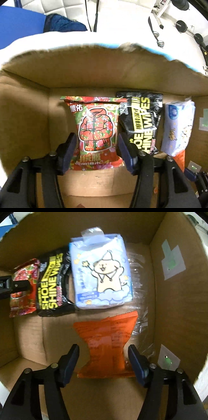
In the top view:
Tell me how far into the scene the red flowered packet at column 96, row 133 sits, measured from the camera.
~0.115 m.
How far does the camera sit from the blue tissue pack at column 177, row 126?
~0.117 m.
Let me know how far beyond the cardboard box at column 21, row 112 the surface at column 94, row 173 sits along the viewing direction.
~0.068 m.
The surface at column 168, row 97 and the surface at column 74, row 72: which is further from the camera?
The surface at column 168, row 97.
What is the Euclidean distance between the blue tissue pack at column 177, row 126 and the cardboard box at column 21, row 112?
~0.209 m.
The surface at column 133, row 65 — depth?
~0.067 m.
